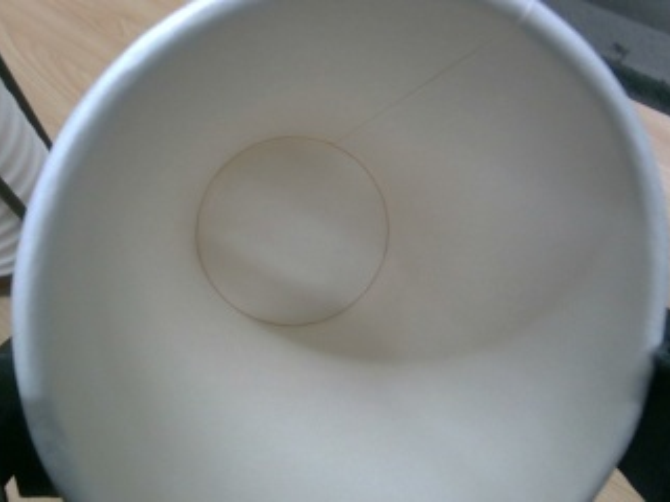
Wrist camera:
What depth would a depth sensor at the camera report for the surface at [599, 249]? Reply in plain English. That's 7.4 cm.
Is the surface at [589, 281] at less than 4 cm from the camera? no
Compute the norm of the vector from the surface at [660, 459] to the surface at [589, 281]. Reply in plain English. Just about 2.7 cm.
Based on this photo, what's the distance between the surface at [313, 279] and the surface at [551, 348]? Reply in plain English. Best guess: 6.8 cm.
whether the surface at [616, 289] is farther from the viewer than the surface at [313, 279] no
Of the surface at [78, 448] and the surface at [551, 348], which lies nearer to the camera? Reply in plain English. The surface at [78, 448] is the nearer one.
